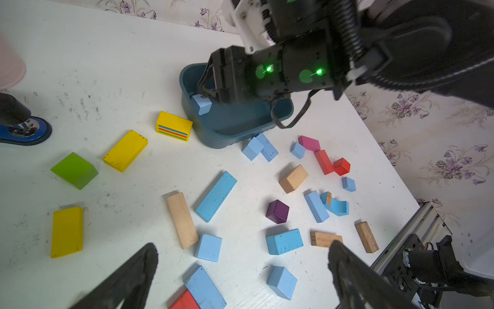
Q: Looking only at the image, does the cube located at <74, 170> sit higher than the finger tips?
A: yes
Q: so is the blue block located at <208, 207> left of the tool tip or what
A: yes
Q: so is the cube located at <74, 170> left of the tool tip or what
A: yes
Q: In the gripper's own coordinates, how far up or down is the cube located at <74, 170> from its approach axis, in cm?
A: down: 3.2 centimetres
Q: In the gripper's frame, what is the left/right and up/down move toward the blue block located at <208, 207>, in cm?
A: left: 5.9 centimetres; down: 11.8 centimetres
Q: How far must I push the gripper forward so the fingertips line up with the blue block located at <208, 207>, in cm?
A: 15.4 centimetres
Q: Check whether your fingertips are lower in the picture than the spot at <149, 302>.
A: no
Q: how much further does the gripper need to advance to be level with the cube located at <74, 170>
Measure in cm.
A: 12.6 centimetres
